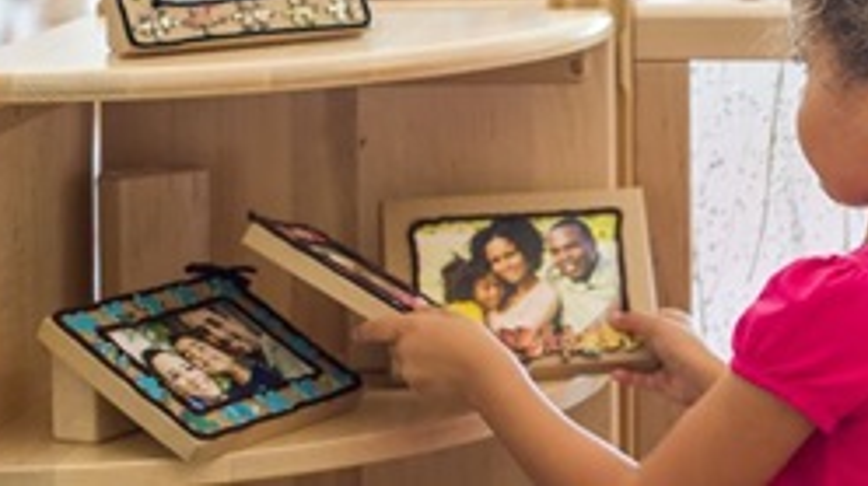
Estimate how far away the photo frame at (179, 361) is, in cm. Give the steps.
Opposite edges: (39, 329), (361, 387)
Actual size ≈ 26.6 cm
Size in the image = √((361 − 39)² + (387 − 329)²) = 327 px
Focal length ≈ 2710 px
Depth = focal length × actual size / size in the image = 2710 × 26.6 / 327 = 220.4 cm
